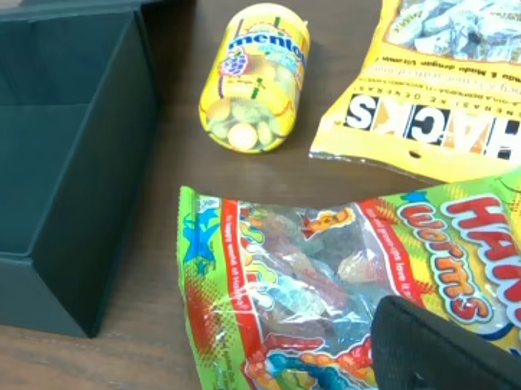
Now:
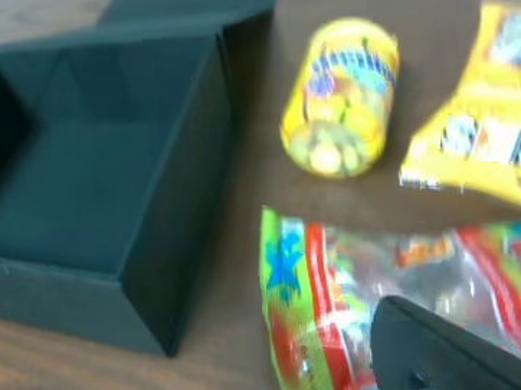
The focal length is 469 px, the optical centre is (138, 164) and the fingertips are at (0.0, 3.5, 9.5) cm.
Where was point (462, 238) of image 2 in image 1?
[361, 205]
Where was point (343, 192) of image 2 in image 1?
[258, 167]
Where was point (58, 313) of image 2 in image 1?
out of view
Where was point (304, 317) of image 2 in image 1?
[218, 287]
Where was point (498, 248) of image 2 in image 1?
[392, 213]
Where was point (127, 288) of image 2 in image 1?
[39, 266]
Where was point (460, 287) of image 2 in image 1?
[359, 251]
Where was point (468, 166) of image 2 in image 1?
[368, 139]
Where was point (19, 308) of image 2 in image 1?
out of view
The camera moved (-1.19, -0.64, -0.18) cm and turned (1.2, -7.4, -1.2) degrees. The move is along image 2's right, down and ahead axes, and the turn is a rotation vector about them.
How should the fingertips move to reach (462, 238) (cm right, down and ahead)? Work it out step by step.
Match in image 1: (361, 205)
Lens distortion: small, but the parallax is too slight for a reliable depth
Estimated depth: about 22.1 cm
Right of the camera: about 15.5 cm
Down from the camera: about 3.5 cm
Offset = (right, down, depth) - fingertips = (15.5, 3.5, 22.1) - (0.0, 3.5, 9.5) = (15.5, 0.0, 12.6) cm
Between the fingers? no
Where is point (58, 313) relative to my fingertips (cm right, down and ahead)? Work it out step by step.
Match in image 1: out of view, so can't triangulate
Estimated depth: about 24.0 cm
Right of the camera = (x - centre x) * depth / focal length = (58 - 138) * 24.0 / 469 = -4.1 cm
Down from the camera = (y - centre y) * depth / focal length = (313 - 164) * 24.0 / 469 = 7.6 cm
Offset = (right, down, depth) - fingertips = (-4.1, 7.6, 24.0) - (0.0, 3.5, 9.5) = (-4.1, 4.1, 14.5) cm
Between the fingers? no
